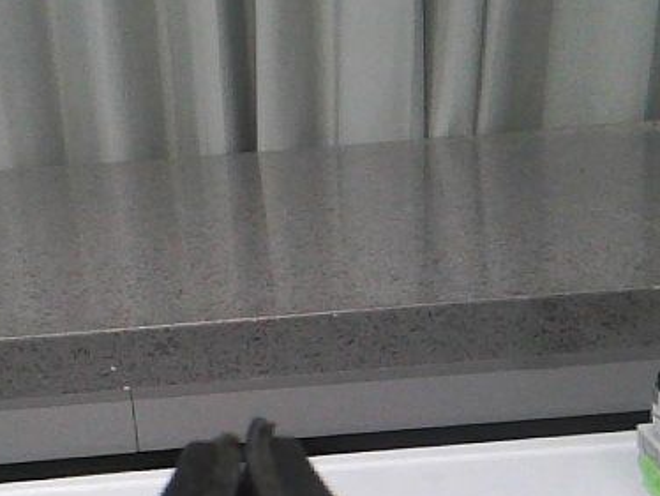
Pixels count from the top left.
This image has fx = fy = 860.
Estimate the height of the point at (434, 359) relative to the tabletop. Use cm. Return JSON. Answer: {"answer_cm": 6}
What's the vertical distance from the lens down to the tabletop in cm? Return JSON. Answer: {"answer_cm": 27}
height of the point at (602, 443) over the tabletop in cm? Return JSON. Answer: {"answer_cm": 0}
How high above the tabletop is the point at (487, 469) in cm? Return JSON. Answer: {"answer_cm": 0}
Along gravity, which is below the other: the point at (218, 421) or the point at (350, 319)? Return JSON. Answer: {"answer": "point at (218, 421)"}
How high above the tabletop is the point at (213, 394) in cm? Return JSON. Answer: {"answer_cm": 4}
